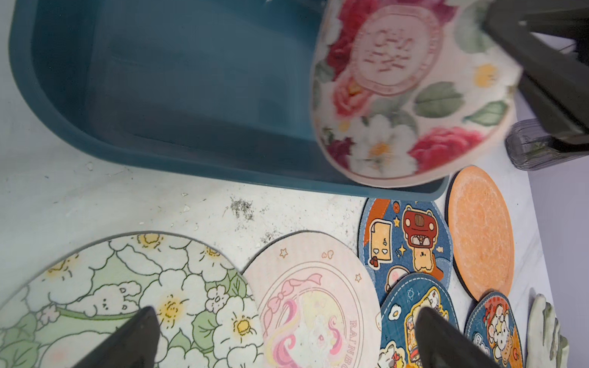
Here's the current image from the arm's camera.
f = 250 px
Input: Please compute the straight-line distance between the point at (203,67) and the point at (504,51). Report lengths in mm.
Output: 214 millimeters
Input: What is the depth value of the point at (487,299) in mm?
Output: 399 millimeters
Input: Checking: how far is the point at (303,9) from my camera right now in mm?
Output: 293 millimeters
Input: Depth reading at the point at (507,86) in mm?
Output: 134 millimeters
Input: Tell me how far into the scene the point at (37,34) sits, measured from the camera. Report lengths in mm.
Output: 112 millimeters
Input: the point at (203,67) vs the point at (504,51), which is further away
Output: The point at (203,67)
